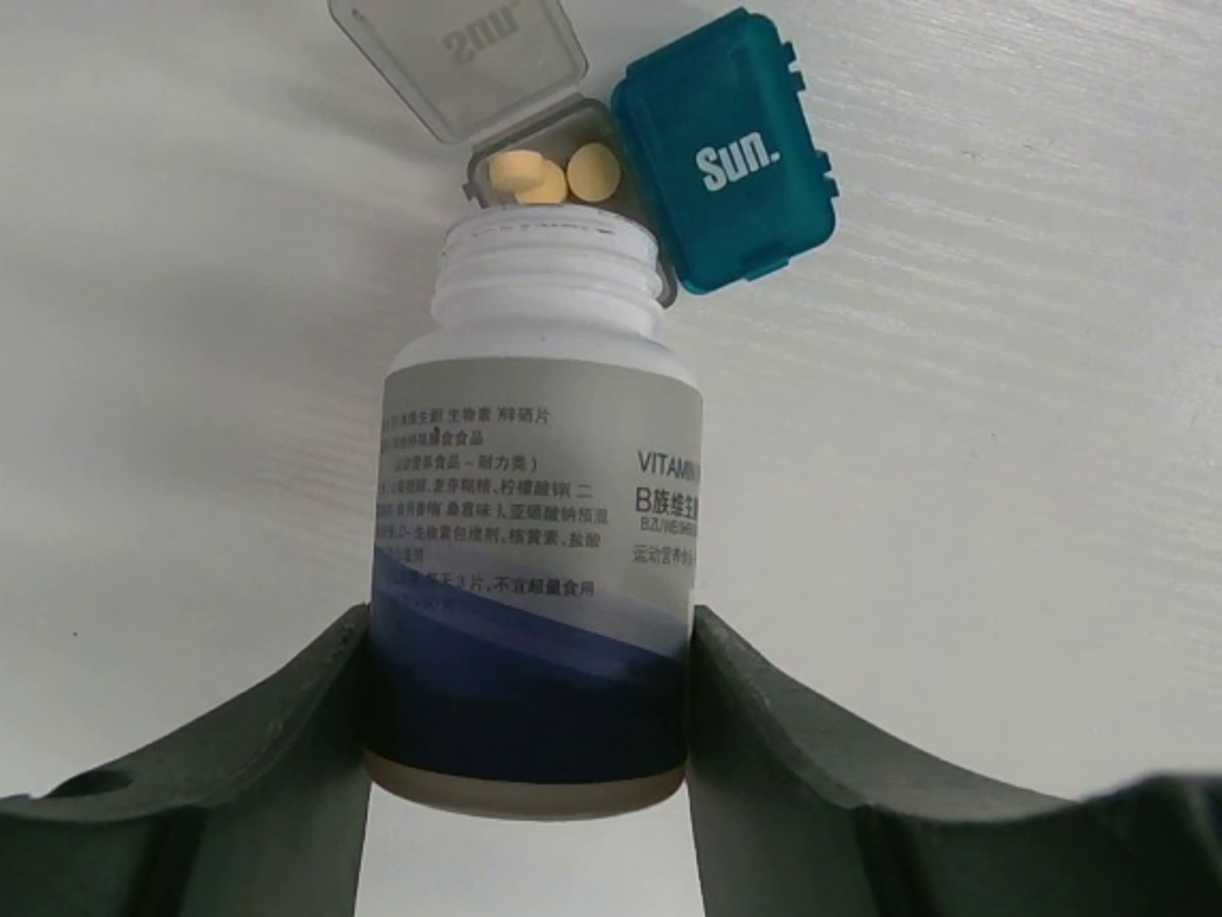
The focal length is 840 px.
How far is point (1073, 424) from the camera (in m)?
0.175
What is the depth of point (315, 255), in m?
0.176
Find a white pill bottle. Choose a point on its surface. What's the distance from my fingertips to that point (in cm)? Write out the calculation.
Where the fingertips would meet: at (535, 619), depth ≈ 14.9 cm
White pill bottle: at (541, 422), depth ≈ 11.0 cm
Forward = object depth - fingertip depth = 11.0 - 14.9 = -3.9 cm
Right of the fingertips ≈ 0.1 cm
Down from the fingertips ≈ -3.1 cm
Total distance = sqrt(forward^2 + right^2 + down^2) = sqrt((-3.9)^2 + 0.1^2 + (-3.1)^2) = 5.0 cm
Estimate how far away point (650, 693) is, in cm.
11.5
